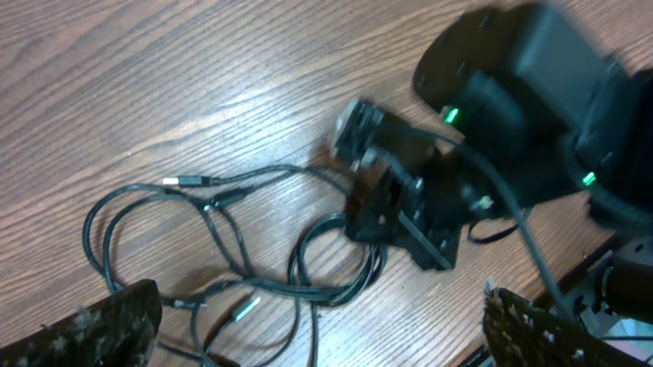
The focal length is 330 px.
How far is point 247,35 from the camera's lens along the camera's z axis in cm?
32.7

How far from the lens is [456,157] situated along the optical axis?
0.723 ft

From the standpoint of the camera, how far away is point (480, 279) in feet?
1.243

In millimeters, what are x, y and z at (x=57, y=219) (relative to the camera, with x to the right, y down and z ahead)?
(-232, 31, 282)

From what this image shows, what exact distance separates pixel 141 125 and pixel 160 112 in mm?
21

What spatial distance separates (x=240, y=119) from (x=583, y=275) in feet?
1.407

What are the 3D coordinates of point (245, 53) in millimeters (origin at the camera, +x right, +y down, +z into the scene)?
(-81, -129, 326)

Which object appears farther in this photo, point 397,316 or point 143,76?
point 397,316

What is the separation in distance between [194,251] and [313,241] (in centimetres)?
11.3

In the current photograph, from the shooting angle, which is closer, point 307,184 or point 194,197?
point 194,197

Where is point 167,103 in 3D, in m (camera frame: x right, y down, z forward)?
(-0.149, -0.075, 0.307)

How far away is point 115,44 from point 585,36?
0.348 meters

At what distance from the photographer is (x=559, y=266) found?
1.330ft

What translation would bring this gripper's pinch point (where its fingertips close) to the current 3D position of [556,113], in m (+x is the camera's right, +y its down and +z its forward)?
(0.102, -0.065, 0.049)

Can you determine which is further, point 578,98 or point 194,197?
point 194,197

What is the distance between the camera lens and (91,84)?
0.293m

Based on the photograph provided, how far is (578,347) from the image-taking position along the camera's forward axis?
0.063 meters

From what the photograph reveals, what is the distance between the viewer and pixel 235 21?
325 millimetres

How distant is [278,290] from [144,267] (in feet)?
0.401

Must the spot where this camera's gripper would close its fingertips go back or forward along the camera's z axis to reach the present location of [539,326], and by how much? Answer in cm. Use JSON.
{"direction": "back", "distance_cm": 2.3}

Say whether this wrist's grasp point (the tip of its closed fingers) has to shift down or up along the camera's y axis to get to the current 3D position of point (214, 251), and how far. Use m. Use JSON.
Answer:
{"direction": "down", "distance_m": 0.030}

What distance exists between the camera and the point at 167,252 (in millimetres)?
302

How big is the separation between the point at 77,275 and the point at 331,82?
29.5 cm

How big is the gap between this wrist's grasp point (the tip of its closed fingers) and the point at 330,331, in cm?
26.7

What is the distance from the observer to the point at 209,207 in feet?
1.021
